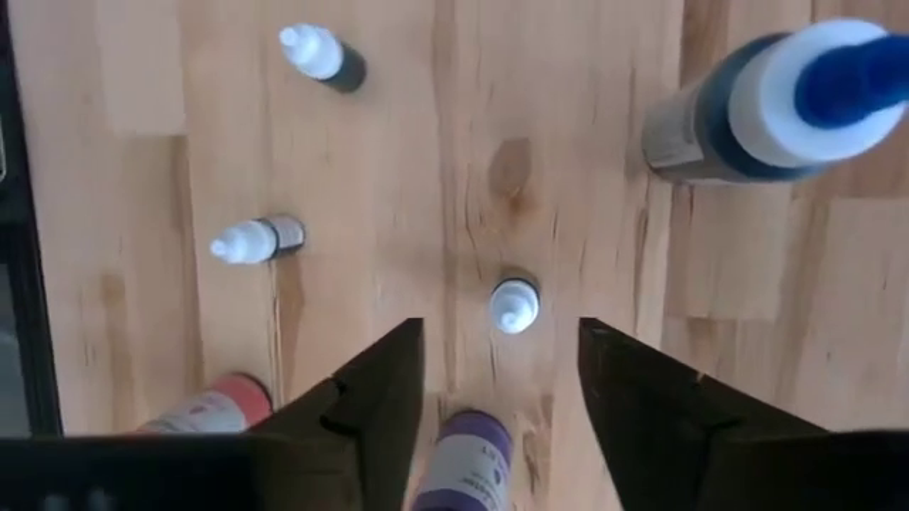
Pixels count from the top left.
Were the wrist camera rolled upside down about its lens axis, would the purple-capped bottle at [465, 477] show up to the left or right of the small white-capped bottle at [257, 240]?
Answer:
left
Would the left-right distance between the purple-capped bottle at [465, 477] and the small white-capped bottle at [257, 240] start shrinking if the purple-capped bottle at [465, 477] rolled toward the left of the picture?
Answer:
yes
